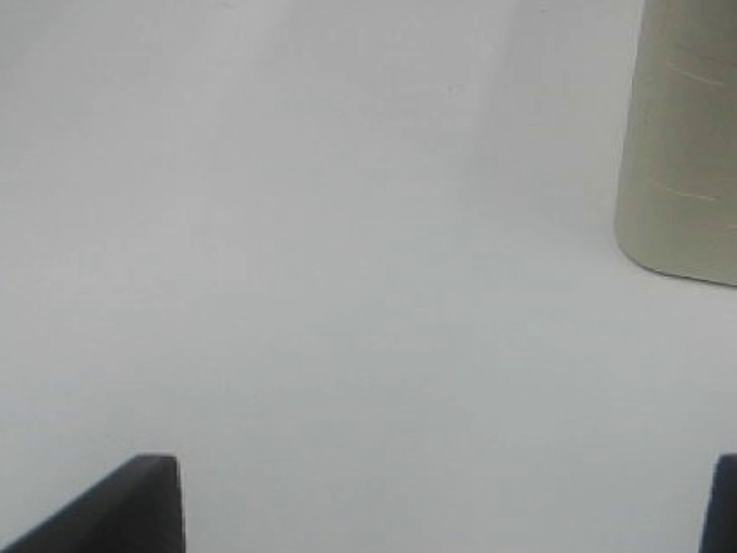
Estimate the distance from the camera to point (615, 284). (in centimeters) 46.5 cm
For this image, determine the depth of point (205, 319). (in centimeters) 45.9 cm
In this picture, how far from the camera is point (613, 107)? (in centimeters) 56.3 cm
Point (242, 468) closer than point (606, 207)? Yes or no? yes
Given point (671, 18) and point (256, 373), return the one farther from the camera. point (256, 373)
